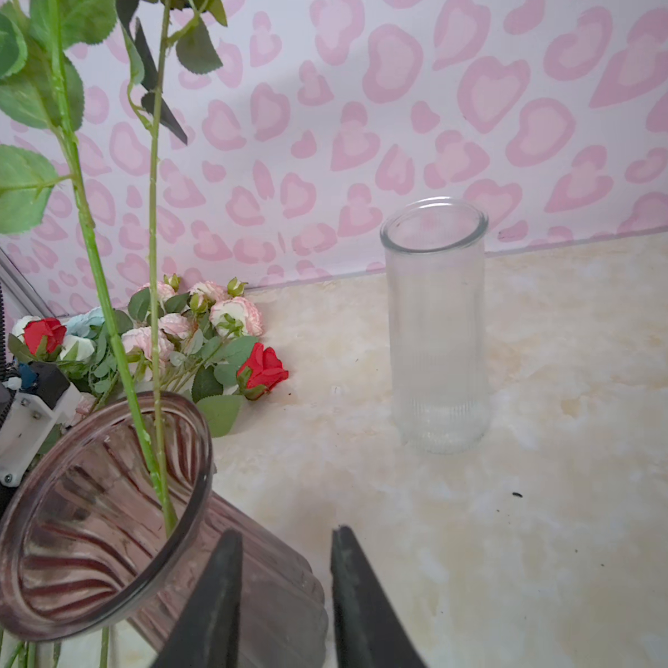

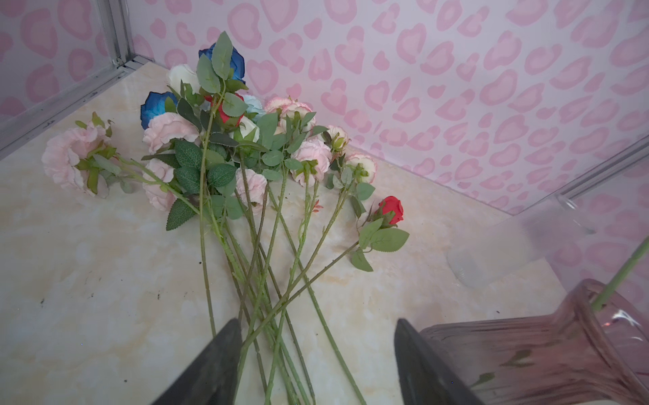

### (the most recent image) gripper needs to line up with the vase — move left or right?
right

